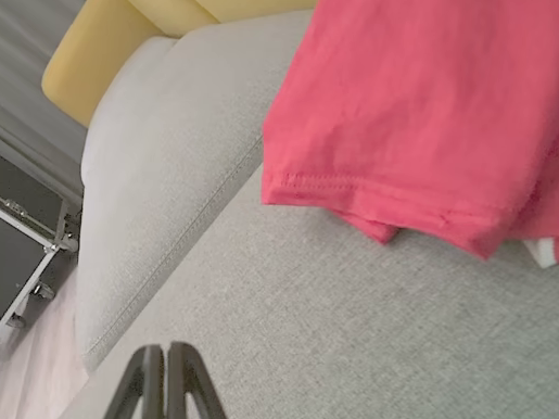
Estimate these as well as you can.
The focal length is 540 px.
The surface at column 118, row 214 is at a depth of 31.2in.
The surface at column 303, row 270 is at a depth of 11.0in.
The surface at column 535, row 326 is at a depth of 7.0in.
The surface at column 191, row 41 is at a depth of 51.3in.
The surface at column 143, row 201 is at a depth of 28.4in.
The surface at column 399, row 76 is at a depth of 9.1in.
